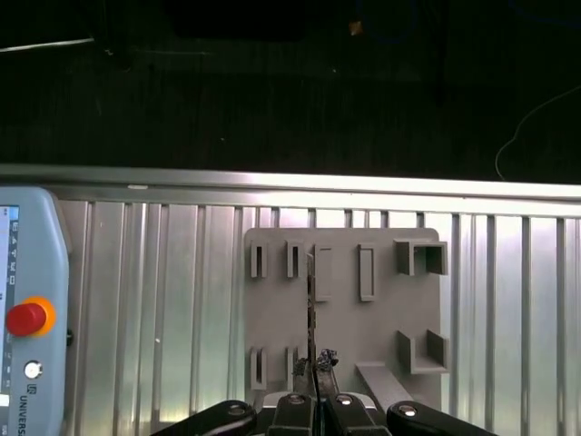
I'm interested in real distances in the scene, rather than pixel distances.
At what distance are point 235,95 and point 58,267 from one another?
3.178 feet

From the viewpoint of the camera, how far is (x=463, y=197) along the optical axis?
1.303ft

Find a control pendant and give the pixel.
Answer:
[41,263]

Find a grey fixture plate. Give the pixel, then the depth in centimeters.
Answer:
(345, 328), 37.8 centimeters

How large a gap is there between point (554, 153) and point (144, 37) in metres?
1.44

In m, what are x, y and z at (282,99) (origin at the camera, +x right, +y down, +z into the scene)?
(-0.022, -0.410, 1.194)

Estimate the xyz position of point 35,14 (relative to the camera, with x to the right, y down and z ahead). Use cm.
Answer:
(-84.7, -69.8, 119.0)

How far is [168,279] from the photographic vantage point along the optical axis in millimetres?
382

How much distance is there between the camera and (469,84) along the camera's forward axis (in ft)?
3.98

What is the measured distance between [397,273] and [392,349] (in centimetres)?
7.9

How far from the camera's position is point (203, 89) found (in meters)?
1.19

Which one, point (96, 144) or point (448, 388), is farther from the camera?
point (96, 144)

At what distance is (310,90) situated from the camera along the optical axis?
1199 millimetres

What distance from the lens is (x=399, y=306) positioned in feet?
1.25

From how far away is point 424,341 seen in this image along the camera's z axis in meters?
0.38

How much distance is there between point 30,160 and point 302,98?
926 mm

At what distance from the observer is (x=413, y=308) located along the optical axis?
380mm

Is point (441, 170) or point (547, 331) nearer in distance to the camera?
point (547, 331)

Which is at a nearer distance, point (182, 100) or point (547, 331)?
point (547, 331)
